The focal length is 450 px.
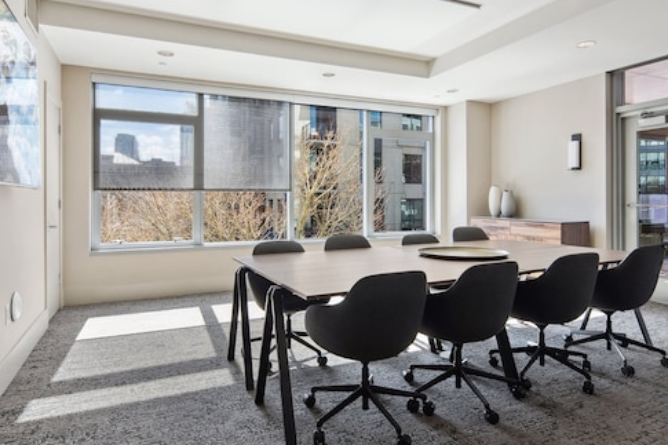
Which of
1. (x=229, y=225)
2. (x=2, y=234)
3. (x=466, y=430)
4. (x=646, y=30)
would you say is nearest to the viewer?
(x=466, y=430)

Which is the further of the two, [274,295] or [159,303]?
[159,303]

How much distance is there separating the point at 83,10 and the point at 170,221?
252 centimetres

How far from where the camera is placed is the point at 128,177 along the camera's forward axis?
17.7 feet

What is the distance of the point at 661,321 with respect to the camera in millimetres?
4137

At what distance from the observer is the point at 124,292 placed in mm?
5308

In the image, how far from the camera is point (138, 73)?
17.5 ft

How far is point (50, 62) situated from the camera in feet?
14.6

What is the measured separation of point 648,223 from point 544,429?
3.82 m

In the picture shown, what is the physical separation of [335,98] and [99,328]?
13.6ft

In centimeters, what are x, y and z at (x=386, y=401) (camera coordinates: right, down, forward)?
(30, 102, 259)

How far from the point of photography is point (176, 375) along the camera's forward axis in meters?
3.07

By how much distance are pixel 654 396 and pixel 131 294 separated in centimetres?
503

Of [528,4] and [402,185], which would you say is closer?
[528,4]

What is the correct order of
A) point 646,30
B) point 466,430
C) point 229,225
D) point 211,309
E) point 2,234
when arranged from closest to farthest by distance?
point 466,430, point 2,234, point 646,30, point 211,309, point 229,225

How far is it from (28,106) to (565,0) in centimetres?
407

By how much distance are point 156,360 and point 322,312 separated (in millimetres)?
1794

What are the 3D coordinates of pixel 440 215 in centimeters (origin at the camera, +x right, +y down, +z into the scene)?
(170, -11, 720)

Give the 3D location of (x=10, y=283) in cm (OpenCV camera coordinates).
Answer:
(-212, 40, 306)

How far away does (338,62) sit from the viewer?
5004 millimetres

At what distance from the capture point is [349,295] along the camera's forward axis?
2065 mm

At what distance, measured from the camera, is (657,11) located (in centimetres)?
345

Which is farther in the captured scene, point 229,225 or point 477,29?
point 229,225
